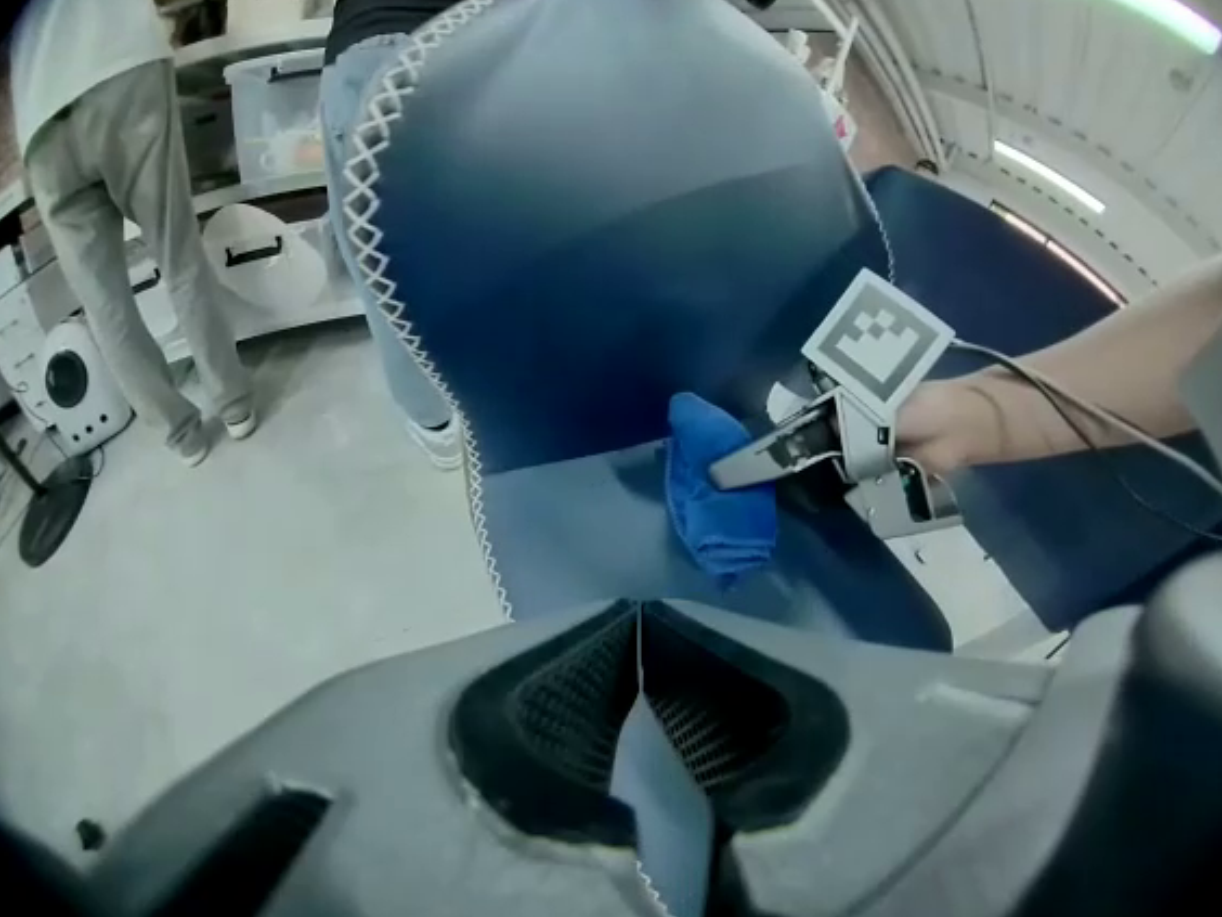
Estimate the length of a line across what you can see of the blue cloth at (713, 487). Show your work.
True span ≈ 15.8 cm
Endpoints: (675, 398), (750, 571)
Apparent span = √((750 - 675)² + (571 - 398)²) = 189 px
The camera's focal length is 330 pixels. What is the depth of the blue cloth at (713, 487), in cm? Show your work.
Depth = focal length × true span / apparent span = 330 × 15.8 / 189 = 27.6 cm
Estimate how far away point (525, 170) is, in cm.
12.7
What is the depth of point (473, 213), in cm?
12.7
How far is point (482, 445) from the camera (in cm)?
22.8
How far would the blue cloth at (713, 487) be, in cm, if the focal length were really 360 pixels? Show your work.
Depth = focal length × true span / apparent span = 360 × 15.8 / 189 = 30.1 cm
